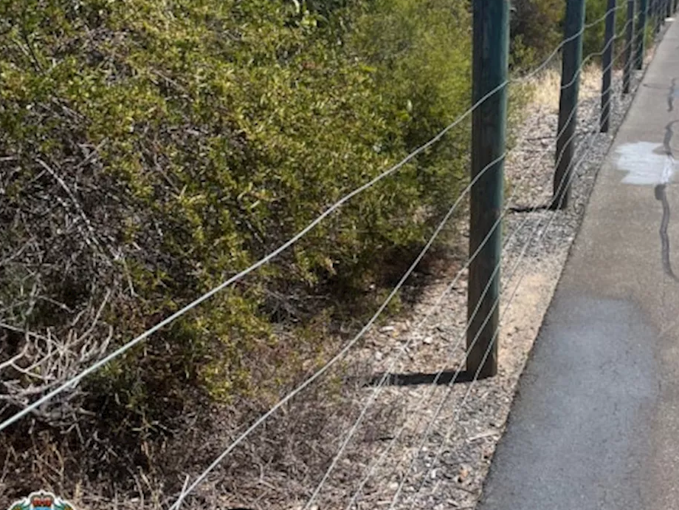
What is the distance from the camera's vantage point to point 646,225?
8296 millimetres

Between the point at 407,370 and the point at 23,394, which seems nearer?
the point at 23,394

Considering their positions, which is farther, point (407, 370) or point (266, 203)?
point (407, 370)

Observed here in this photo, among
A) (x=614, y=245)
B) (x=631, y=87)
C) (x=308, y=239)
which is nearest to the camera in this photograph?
(x=308, y=239)

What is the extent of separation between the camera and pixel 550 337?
19.7 ft

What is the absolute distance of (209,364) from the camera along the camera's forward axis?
4.27m

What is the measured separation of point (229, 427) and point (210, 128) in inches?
52.6

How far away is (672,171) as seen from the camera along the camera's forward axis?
10.2m

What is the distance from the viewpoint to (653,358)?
5.69 meters

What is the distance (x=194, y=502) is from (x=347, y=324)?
2.16 m

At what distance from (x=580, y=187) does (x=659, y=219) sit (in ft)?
3.85

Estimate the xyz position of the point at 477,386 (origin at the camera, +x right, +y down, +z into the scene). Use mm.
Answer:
(728, 689, 5280)

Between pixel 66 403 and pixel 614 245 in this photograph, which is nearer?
pixel 66 403

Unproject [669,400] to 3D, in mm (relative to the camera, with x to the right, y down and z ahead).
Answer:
(1707, 750, 5151)

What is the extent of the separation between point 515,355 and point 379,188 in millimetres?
1240

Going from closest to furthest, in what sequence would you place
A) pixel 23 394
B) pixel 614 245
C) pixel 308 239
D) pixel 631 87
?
pixel 23 394 < pixel 308 239 < pixel 614 245 < pixel 631 87

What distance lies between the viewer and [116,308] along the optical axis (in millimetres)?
4148

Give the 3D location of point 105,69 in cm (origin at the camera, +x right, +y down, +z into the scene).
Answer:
(-99, -79, 434)

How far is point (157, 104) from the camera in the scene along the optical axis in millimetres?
4032

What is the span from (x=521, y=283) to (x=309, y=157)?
9.04 ft

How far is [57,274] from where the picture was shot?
14.0 ft

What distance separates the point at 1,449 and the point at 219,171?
1.48m

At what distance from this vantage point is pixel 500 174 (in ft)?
16.4
